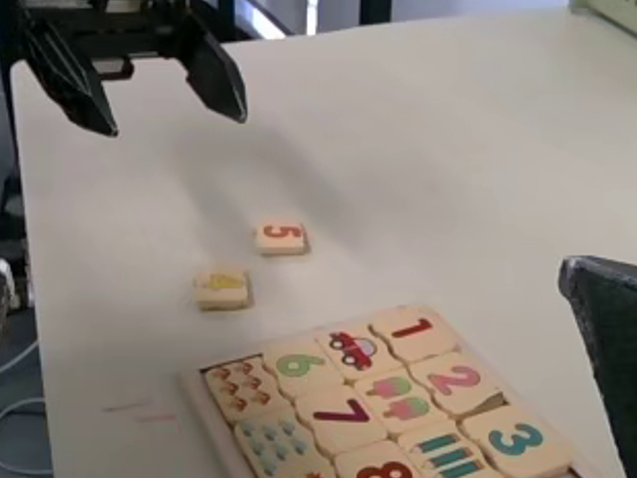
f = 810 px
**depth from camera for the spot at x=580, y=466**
31.8 cm or so.

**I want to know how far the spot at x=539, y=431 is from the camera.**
I'd estimate 33.0 cm.

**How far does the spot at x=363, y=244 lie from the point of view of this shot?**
That's 46.3 cm.

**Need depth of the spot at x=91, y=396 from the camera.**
It's 34.8 cm away.

